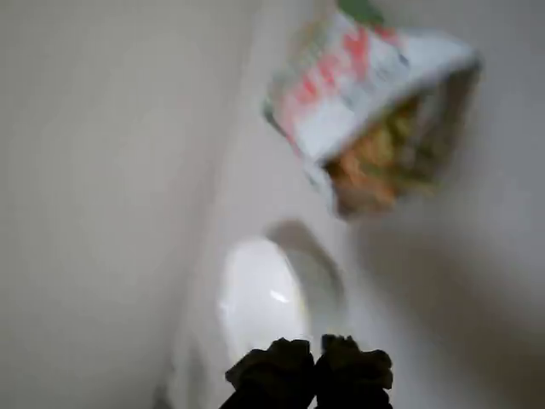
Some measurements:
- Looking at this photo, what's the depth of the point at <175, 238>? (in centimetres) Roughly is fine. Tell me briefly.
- Roughly 58 centimeters from the viewpoint.
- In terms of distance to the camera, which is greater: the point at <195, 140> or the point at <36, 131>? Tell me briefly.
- My answer is the point at <195, 140>.
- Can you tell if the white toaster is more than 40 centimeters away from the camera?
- I can't answer that: there isn't a white toaster in the photo.
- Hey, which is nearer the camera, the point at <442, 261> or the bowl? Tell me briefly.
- The point at <442, 261> is closest.
